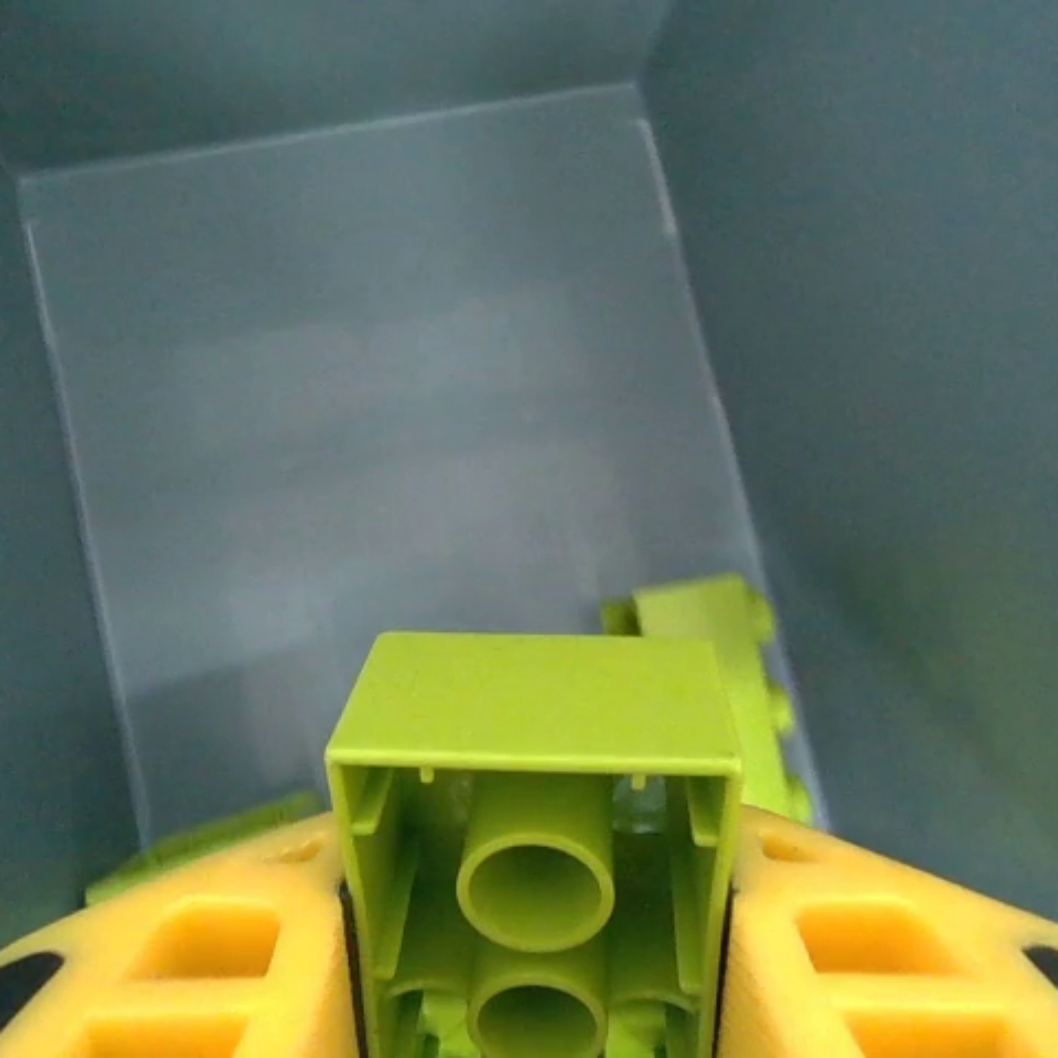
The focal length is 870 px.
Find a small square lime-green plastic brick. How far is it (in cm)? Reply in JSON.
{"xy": [536, 787], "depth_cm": 7.2}
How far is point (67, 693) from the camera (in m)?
0.141
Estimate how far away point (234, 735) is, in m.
0.162
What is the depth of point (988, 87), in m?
0.093
